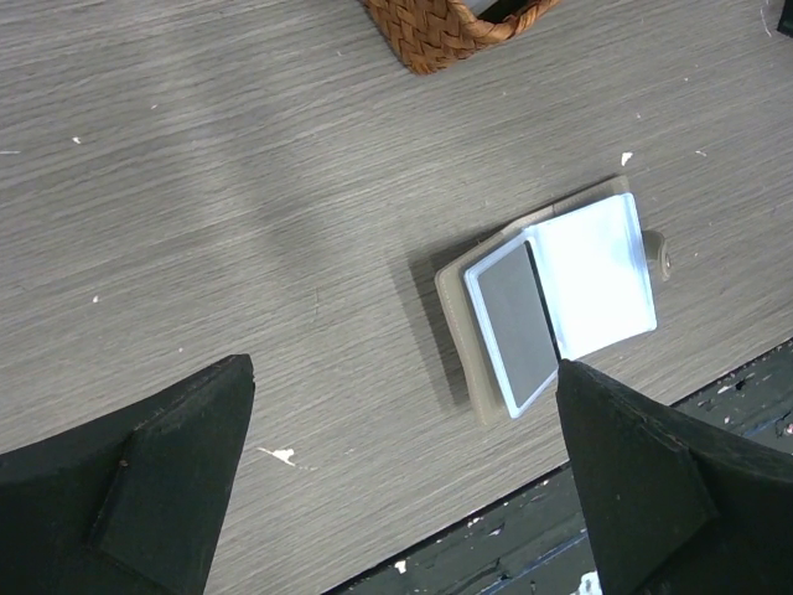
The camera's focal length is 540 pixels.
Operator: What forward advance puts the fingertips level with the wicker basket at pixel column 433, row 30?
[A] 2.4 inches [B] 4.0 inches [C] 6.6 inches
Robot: C
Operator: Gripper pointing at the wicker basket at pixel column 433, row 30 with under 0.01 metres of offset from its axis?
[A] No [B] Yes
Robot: A
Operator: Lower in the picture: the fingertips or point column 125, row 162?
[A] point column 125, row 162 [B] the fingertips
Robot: B
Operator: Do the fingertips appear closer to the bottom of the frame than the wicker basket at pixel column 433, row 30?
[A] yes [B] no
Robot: A
